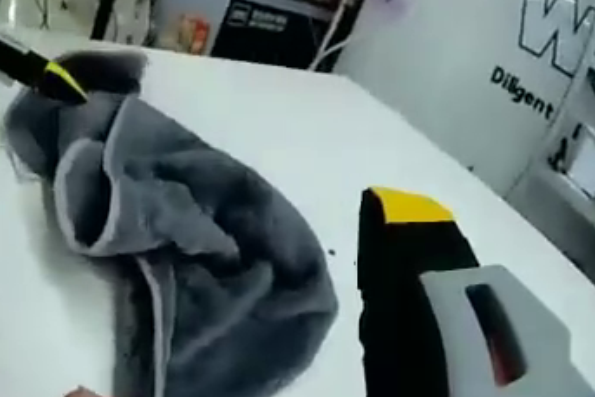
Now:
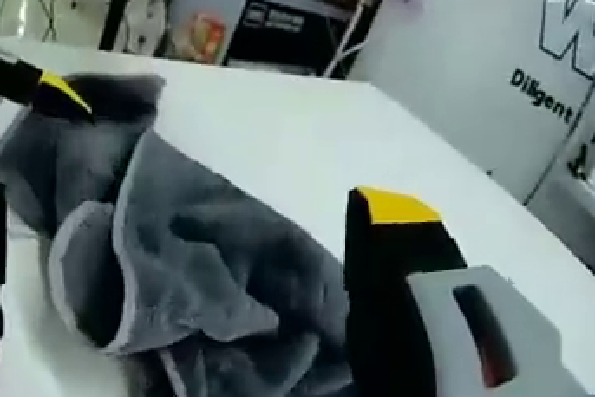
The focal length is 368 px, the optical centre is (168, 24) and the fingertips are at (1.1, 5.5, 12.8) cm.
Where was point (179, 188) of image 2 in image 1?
[158, 139]
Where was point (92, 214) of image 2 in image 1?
[89, 145]
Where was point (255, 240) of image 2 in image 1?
[219, 180]
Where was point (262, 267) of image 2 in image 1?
[226, 204]
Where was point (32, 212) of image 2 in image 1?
[37, 159]
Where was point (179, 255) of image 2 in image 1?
[157, 187]
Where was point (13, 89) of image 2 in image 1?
[22, 74]
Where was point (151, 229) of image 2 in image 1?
[135, 165]
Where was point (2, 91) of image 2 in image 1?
[14, 74]
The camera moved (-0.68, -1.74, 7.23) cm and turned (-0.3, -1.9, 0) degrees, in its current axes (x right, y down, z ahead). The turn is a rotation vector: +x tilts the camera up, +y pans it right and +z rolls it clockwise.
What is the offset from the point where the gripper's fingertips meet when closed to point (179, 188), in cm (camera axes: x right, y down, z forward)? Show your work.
Same point in image 1: (158, 139)
Lens distortion: too large to triangulate
Estimated depth ≈ 23.5 cm
Right of the camera ≈ 0.8 cm
Down from the camera ≈ 11.2 cm
From the fingertips = (right, down, depth) − fingertips = (0.8, 11.2, 23.5) − (1.1, 5.5, 12.8) = (-0.3, 5.7, 10.7) cm
Between the fingers? no
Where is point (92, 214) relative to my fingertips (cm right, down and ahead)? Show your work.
Same point in image 1: (89, 145)
Lens distortion: too large to triangulate
Estimated depth ≈ 18.4 cm
Right of the camera ≈ -4.2 cm
Down from the camera ≈ 10.6 cm
From the fingertips = (right, down, depth) − fingertips = (-4.2, 10.6, 18.4) − (1.1, 5.5, 12.8) = (-5.3, 5.1, 5.6) cm
Between the fingers? no
